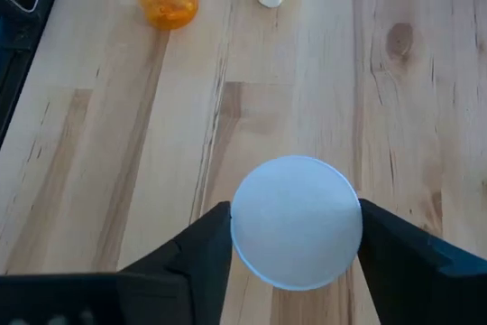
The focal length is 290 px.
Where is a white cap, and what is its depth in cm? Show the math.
Position in the image: (295, 208)
Edge pixels: (296, 156), (296, 290)
Size in the image = 290 − 156 = 134 px
Real size ≈ 4.3 cm
Distance = focal length × real size ÷ size in the image = 290 × 4.3 ÷ 134 = 9.3 cm
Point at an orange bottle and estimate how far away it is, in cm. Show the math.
Position in the image: (169, 13)
Edge pixels: (145, 14), (195, 14)
Size in the image = 195 − 145 = 50 px
Real size ≈ 3.2 cm
Distance = focal length × real size ÷ size in the image = 290 × 3.2 ÷ 50 = 18.6 cm
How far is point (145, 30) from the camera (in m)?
0.20
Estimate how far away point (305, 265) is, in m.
0.09
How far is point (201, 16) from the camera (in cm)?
20.5
